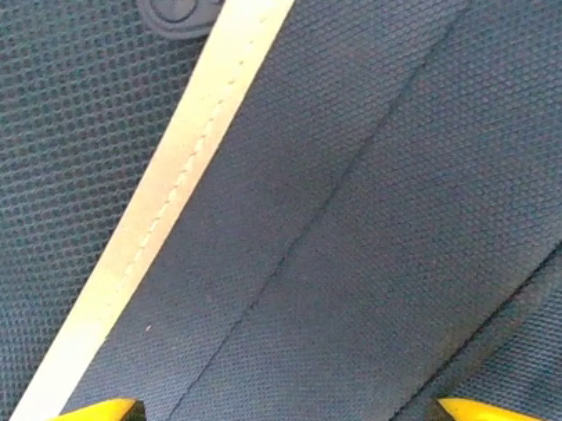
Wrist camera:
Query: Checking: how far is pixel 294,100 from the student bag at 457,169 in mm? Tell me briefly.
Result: It's about 29 mm.
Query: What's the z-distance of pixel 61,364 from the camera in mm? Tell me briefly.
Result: About 115 mm.
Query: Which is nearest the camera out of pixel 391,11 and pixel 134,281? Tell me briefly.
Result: Pixel 391,11, it seems.
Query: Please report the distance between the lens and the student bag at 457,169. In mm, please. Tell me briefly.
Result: The depth is 88 mm.
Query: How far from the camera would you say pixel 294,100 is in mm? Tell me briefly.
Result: 87 mm, roughly.
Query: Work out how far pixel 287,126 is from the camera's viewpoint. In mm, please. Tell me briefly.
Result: That's 89 mm.
